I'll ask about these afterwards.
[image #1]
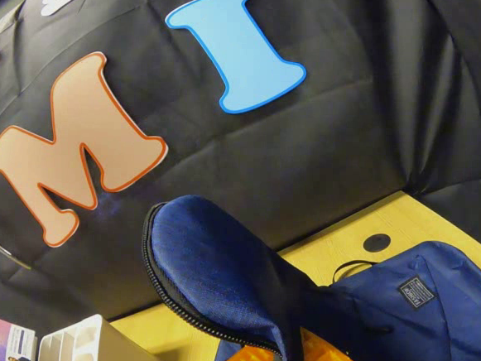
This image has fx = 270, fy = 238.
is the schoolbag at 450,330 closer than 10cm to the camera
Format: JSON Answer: {"value": false}
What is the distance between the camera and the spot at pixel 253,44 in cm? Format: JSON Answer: {"value_cm": 39}
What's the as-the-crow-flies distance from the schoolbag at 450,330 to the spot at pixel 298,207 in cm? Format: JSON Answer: {"value_cm": 36}
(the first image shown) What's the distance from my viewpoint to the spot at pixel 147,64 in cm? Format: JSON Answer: {"value_cm": 39}
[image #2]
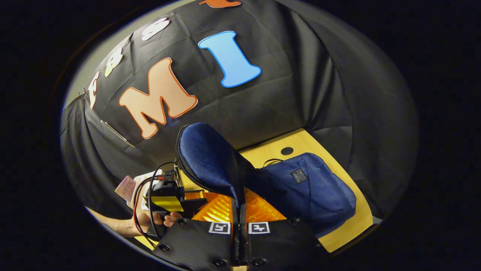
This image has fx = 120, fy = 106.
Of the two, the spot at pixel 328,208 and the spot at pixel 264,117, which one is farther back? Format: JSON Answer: {"value": "spot at pixel 264,117"}
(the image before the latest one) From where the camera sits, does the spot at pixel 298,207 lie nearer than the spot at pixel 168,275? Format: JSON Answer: {"value": false}
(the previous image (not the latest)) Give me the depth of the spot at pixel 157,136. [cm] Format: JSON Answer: {"value_cm": 42}
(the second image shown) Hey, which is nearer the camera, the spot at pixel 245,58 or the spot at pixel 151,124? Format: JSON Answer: {"value": "spot at pixel 245,58"}
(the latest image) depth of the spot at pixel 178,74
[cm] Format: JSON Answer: {"value_cm": 35}
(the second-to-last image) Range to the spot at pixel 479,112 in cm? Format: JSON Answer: {"value_cm": 39}
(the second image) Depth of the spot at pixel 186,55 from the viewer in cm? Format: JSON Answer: {"value_cm": 31}
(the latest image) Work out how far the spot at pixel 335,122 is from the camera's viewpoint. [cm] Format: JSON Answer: {"value_cm": 46}
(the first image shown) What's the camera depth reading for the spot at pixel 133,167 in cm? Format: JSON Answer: {"value_cm": 44}
